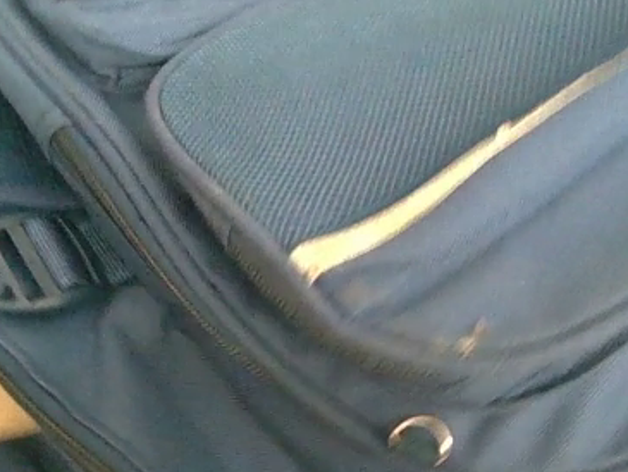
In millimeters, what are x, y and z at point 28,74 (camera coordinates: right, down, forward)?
(-83, -47, 204)

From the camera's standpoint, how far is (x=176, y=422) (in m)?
0.20

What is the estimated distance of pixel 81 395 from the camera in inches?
7.49

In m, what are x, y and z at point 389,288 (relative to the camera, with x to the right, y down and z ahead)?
(0.017, 0.012, 0.146)

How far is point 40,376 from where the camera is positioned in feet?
0.62

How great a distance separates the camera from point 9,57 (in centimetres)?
20.7

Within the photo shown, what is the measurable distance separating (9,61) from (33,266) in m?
0.06

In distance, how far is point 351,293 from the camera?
0.476 ft

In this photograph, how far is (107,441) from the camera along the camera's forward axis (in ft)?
0.61

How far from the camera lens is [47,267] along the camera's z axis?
201 millimetres

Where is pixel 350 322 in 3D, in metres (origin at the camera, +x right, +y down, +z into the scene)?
(0.008, 0.019, 0.145)

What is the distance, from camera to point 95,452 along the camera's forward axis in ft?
0.61

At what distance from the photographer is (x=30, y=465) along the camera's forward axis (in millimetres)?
211
